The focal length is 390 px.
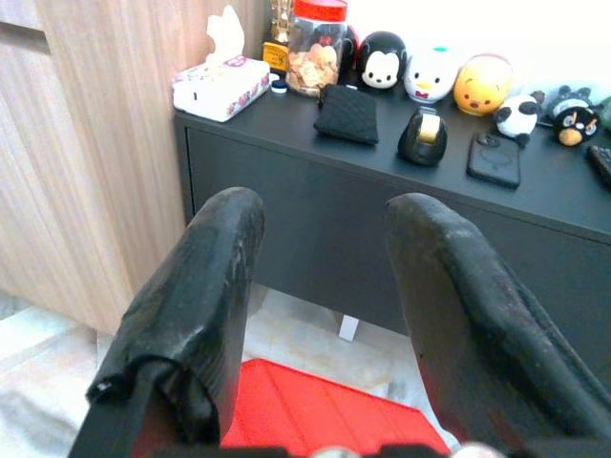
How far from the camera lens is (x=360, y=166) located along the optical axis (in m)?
0.569

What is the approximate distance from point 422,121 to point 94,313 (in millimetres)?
726

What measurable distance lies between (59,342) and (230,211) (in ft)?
3.368

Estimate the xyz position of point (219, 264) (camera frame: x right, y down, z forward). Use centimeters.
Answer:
(-1.4, 0.7, 6.3)

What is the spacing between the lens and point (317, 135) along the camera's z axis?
2.042 ft

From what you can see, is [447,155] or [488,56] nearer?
[447,155]

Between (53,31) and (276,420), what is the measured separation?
46.7 centimetres

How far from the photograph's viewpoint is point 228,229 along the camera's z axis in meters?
0.072

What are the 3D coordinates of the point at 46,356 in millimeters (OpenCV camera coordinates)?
(-580, 306, 868)

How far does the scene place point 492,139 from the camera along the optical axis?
0.662m

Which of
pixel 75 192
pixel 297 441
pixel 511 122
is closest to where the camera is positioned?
pixel 297 441

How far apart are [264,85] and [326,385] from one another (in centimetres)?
52.3

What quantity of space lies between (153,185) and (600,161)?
733 mm

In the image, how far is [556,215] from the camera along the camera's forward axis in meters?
0.523

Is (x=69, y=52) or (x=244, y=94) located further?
(x=244, y=94)

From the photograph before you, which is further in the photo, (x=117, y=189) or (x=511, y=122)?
(x=511, y=122)

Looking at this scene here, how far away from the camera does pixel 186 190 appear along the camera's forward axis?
712 millimetres

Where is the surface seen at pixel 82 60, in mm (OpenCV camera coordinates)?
(-257, -185, 449)

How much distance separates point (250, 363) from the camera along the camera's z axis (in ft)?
1.442

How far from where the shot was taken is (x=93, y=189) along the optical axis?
53.9 centimetres

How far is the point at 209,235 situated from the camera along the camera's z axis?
0.226ft

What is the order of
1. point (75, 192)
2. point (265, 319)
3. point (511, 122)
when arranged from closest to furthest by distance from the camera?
point (75, 192) → point (511, 122) → point (265, 319)

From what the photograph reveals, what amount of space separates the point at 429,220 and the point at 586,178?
2.246ft
